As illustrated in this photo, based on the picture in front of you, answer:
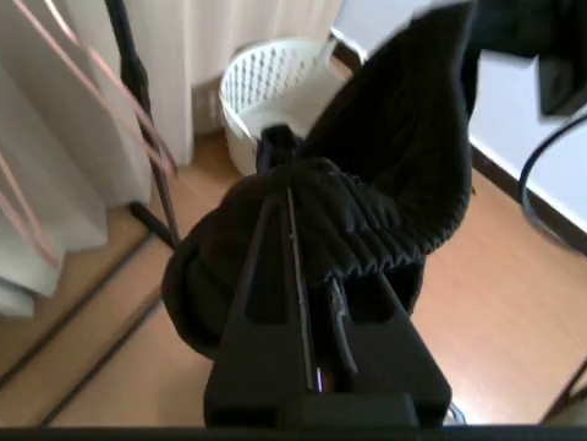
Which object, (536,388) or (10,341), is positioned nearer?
(10,341)

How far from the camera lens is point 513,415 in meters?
1.281

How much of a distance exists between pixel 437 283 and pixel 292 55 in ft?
2.989

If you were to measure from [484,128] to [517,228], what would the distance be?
0.406m

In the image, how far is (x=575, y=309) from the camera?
147.1cm

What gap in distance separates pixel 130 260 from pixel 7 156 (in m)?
0.616

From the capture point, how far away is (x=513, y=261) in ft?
4.931

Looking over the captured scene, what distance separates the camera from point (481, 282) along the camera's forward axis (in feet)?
4.748

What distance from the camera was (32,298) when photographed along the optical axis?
1106 mm

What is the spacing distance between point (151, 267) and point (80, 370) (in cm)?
34.8

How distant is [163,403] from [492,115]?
1413 millimetres

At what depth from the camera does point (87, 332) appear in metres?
1.139

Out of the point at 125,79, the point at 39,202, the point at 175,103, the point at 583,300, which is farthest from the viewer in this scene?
the point at 583,300

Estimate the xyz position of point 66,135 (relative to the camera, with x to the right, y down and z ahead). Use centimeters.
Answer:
(-50.0, -18.7, 85.4)

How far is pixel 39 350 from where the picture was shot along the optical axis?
3.595 ft

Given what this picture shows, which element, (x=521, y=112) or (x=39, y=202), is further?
(x=521, y=112)

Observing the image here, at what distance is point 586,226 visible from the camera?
1.509m

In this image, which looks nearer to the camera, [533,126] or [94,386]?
[94,386]

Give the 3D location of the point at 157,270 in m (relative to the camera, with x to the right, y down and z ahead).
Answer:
(-0.429, 0.155, 1.239)

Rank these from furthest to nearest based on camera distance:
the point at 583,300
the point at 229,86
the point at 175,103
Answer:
the point at 583,300 > the point at 229,86 > the point at 175,103

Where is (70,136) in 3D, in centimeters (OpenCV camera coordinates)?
(-49.6, -18.6, 86.2)

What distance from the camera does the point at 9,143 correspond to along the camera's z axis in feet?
2.110

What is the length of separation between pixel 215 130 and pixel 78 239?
23.57 inches
